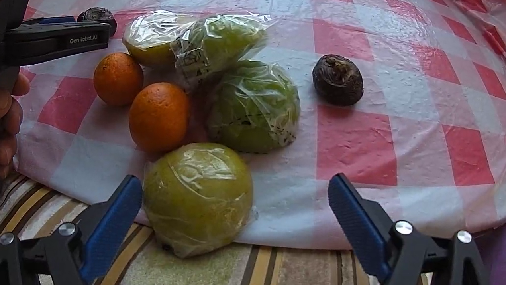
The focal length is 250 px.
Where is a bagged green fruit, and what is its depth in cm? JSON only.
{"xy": [255, 106], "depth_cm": 12.9}
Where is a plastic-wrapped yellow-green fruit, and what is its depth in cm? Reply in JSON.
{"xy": [198, 189], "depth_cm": 10.4}
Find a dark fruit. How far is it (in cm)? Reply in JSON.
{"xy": [337, 80], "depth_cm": 15.4}
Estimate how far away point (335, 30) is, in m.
0.217
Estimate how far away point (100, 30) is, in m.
0.158
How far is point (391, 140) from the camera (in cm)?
14.4
